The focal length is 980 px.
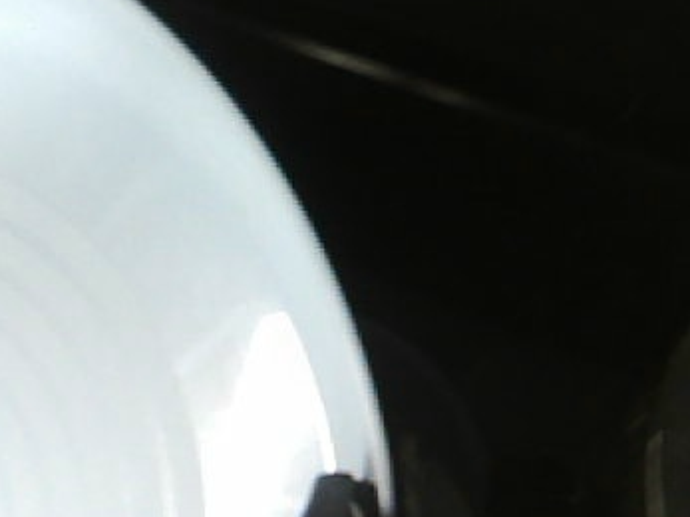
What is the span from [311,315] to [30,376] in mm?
46

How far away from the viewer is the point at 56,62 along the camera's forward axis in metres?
0.14

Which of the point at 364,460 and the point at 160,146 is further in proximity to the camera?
the point at 160,146

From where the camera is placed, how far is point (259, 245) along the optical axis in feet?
0.45

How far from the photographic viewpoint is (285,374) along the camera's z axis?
0.14m

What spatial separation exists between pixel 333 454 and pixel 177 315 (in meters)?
0.03

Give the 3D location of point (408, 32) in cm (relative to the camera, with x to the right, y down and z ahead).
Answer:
(2.0, -7.0, 30.6)

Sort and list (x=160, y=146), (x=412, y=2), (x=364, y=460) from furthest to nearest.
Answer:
(x=412, y=2), (x=160, y=146), (x=364, y=460)

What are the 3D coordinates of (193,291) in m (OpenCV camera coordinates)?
(-0.022, 0.005, 0.142)

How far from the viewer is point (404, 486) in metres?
0.10

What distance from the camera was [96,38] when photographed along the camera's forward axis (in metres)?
0.14

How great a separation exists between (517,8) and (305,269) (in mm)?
194

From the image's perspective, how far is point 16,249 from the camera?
0.15 metres

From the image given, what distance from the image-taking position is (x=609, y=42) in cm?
29.5

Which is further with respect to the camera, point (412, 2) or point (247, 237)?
point (412, 2)

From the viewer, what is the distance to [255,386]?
13.8cm

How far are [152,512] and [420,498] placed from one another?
0.190 ft

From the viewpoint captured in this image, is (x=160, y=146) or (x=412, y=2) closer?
(x=160, y=146)

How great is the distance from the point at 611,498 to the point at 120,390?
165mm

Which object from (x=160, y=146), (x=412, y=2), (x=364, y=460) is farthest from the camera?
(x=412, y=2)

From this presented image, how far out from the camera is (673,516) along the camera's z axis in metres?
0.26

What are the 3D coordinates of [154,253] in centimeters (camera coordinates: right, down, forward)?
(-2.8, -0.1, 14.3)

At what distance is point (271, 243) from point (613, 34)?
0.637 feet
